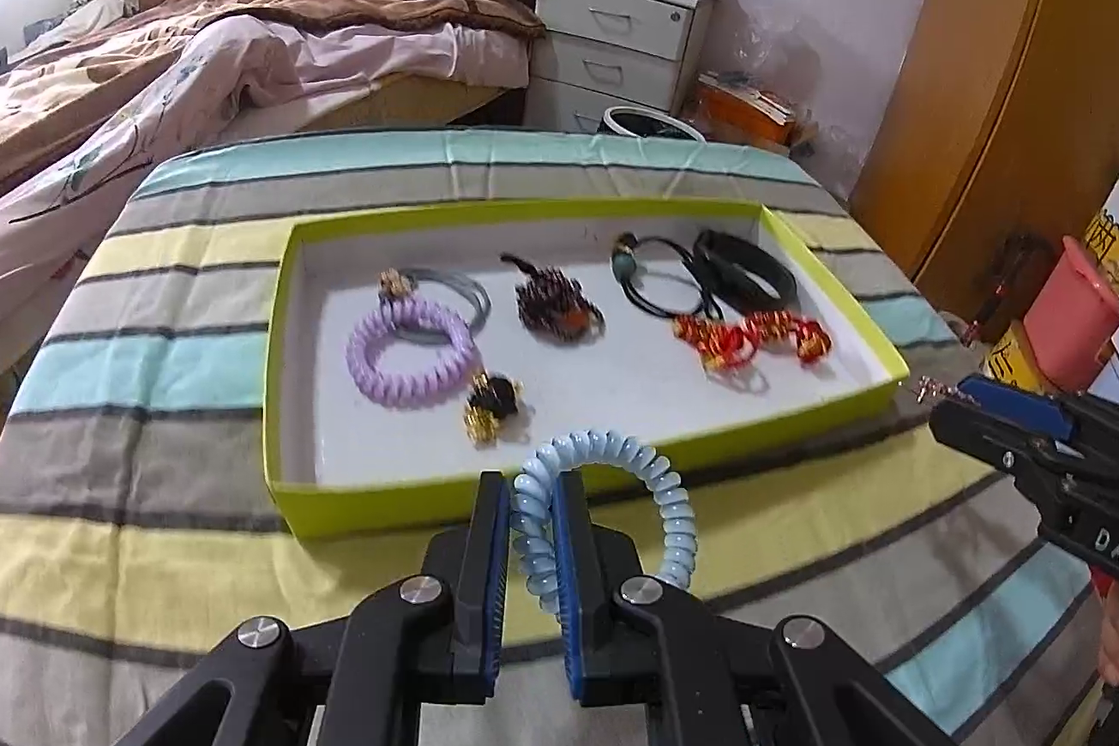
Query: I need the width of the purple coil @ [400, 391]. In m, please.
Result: 0.054 meters
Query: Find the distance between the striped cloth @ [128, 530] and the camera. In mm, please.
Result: 145 millimeters
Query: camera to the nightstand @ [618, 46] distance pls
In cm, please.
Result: 112.3 centimeters
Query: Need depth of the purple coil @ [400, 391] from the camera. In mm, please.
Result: 205 millimeters
